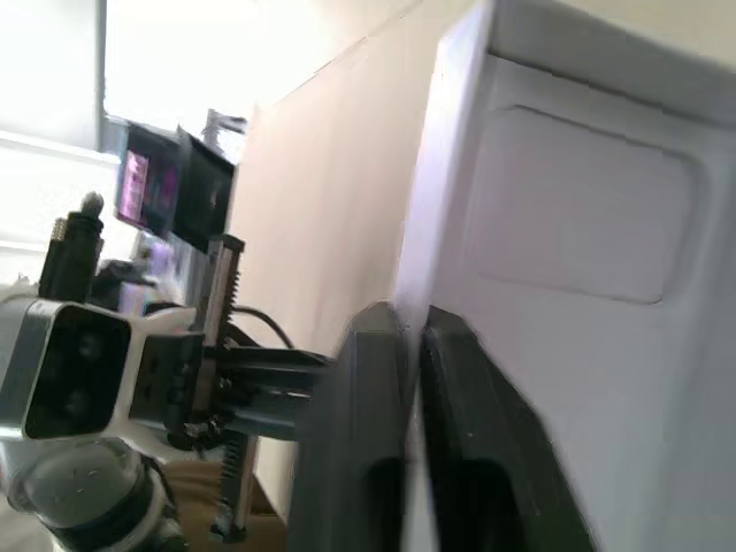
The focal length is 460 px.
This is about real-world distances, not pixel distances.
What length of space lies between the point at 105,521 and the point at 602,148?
294 millimetres

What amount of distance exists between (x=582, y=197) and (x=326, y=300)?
29.2cm

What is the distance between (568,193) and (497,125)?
0.03 m

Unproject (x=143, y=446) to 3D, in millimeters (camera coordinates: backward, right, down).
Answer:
(-175, -85, 66)

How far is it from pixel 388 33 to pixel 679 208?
0.977 ft

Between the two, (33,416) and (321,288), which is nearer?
(33,416)

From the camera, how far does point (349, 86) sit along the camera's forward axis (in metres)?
0.41

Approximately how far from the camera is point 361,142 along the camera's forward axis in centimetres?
37.1

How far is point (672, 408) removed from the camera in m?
0.13

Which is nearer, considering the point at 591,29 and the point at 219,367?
the point at 591,29

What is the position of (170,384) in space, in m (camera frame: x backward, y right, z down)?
(-0.166, -0.070, 0.040)

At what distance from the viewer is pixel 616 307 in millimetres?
119

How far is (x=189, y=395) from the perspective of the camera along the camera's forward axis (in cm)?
16.3

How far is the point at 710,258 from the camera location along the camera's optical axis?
0.409 ft

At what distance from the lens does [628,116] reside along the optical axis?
0.11 m

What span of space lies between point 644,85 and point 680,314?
6.3cm

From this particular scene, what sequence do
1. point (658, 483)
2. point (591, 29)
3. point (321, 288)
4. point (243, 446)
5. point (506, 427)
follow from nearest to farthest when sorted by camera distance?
point (506, 427), point (591, 29), point (658, 483), point (243, 446), point (321, 288)

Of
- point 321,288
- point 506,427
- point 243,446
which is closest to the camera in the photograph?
point 506,427

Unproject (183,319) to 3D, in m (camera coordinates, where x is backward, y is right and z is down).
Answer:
(-0.192, -0.076, 0.018)

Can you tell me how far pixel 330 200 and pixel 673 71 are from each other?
323 millimetres

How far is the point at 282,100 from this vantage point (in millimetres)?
592

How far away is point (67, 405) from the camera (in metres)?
0.15

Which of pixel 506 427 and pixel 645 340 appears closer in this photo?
pixel 506 427
